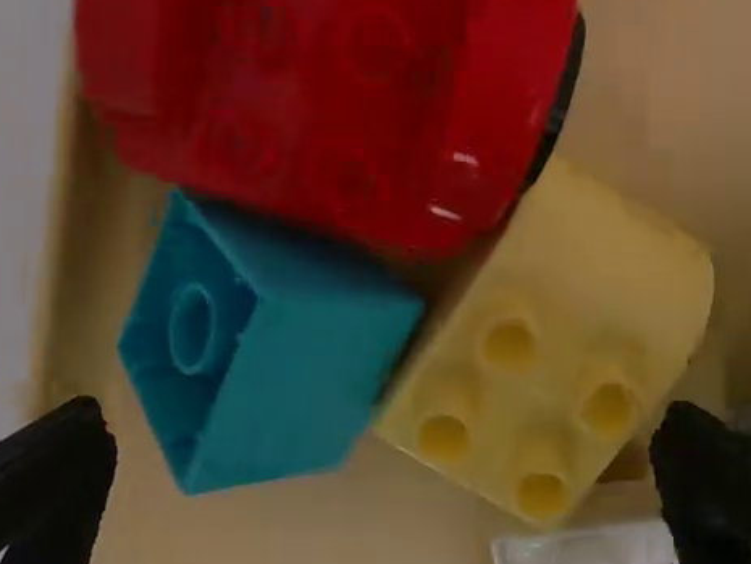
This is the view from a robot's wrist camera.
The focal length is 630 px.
1. Fingertips: closer than 1.2 centimetres to the teal block near (275,348)? Format: JSON
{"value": false}
2. What planar nudge makes the fingers point straight at the pale yellow block near (559,348)? I need it in centimeters. Format: JSON Use signs: + is right and up.
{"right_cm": 2.6, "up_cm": 1.5}
